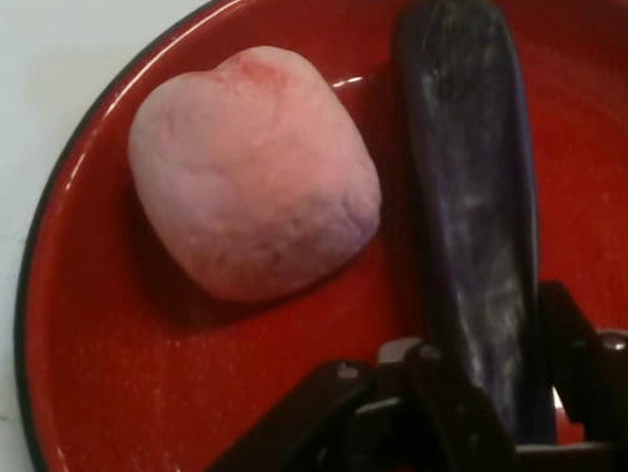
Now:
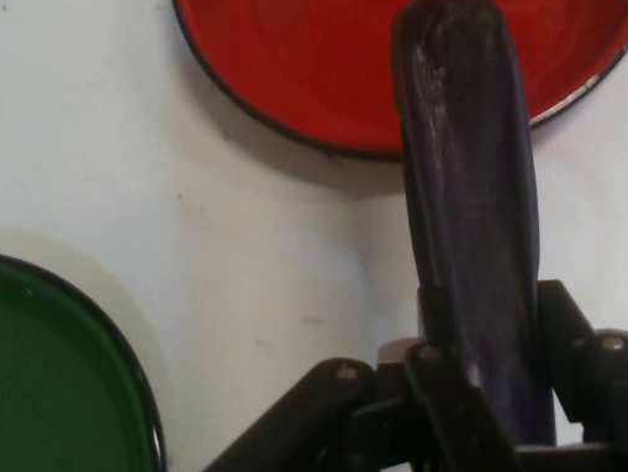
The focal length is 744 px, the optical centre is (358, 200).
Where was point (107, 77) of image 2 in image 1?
out of view
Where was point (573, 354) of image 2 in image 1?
on the gripper
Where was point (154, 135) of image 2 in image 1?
out of view
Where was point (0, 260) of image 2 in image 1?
out of view
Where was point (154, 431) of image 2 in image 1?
out of view
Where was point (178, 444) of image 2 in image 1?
out of view
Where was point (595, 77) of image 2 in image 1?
out of view
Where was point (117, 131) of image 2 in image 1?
out of view
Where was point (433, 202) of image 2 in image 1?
moved
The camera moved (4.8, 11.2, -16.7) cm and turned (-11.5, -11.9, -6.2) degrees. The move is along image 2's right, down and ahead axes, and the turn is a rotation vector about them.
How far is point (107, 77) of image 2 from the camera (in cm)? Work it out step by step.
Same point in image 1: out of view, so can't triangulate
Depth by eye ≈ 40.1 cm
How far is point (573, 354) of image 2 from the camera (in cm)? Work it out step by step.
Same point in image 1: it moves with the camera, so can't triangulate
Depth by eye ≈ 15.0 cm
